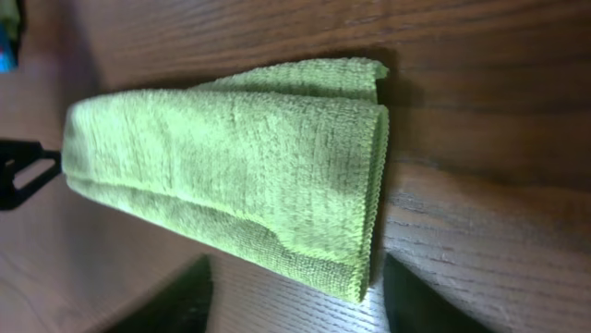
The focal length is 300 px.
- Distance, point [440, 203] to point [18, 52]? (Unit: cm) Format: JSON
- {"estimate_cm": 57.1}
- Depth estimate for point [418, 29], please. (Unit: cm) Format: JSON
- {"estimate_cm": 12.4}
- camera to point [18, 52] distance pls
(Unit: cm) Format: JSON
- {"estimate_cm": 42.4}
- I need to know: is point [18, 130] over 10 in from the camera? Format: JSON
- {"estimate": true}
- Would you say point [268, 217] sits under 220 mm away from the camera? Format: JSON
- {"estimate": true}
